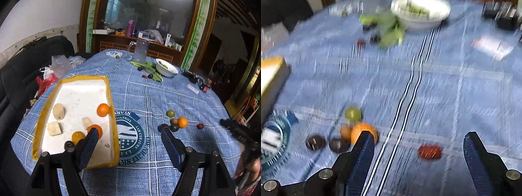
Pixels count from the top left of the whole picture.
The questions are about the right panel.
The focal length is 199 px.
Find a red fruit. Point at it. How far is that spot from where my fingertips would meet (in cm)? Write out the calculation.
Where the fingertips would meet: at (419, 137), depth ≈ 12.9 cm
Red fruit: at (429, 152), depth ≈ 22.9 cm
Ahead = object depth − fingertip depth = 22.9 − 12.9 = 10.0 cm
Right of the fingertips ≈ 1.4 cm
Down from the fingertips ≈ 4.7 cm
Distance = √(ahead² + right² + down²) = √(10.0² + 1.4² + 4.7²) = 11.1 cm
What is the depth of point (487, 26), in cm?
50.2
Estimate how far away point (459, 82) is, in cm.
33.6
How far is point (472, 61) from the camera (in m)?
0.383
